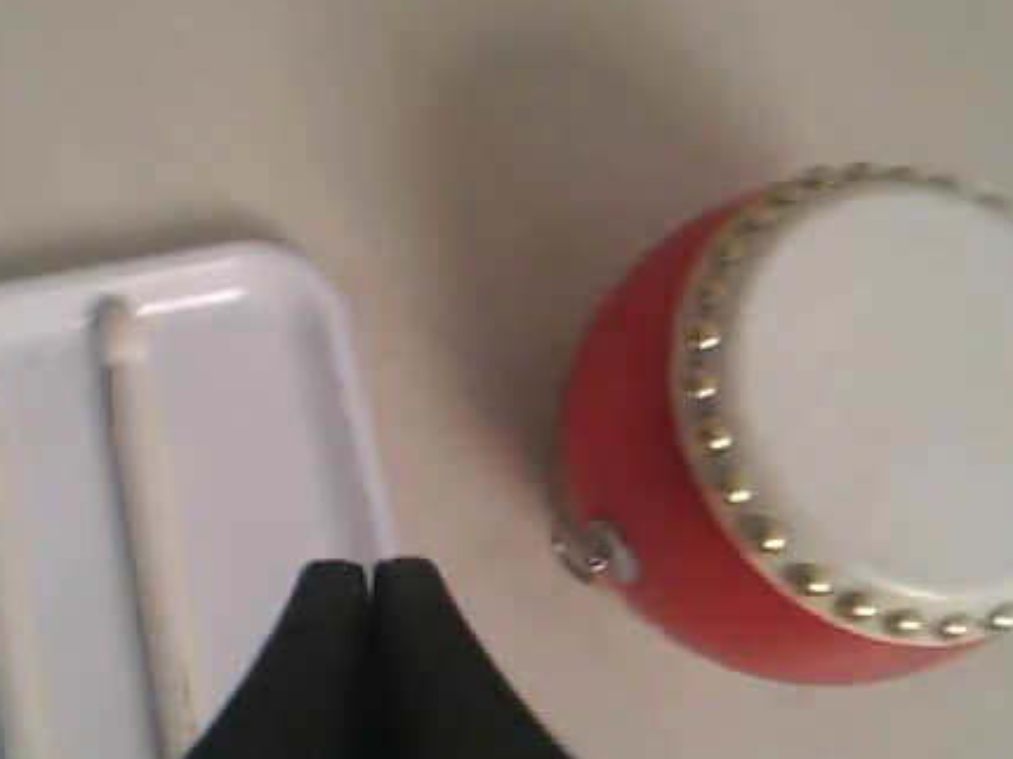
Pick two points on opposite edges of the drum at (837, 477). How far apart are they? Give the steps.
True span ~ 13.3 cm
Endpoints: (837, 166), (837, 684)
Span in the image = 684 - 166 = 518 px
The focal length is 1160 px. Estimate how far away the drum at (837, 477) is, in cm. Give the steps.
Depth = focal length * true span / span in the image = 1160 * 13.3 / 518 = 29.8 cm
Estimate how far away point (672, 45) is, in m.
0.42
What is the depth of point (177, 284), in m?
0.36
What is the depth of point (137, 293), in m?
0.36
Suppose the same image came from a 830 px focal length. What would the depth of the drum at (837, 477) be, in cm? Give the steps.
Depth = focal length * true span / span in the image = 830 * 13.3 / 518 = 21.3 cm
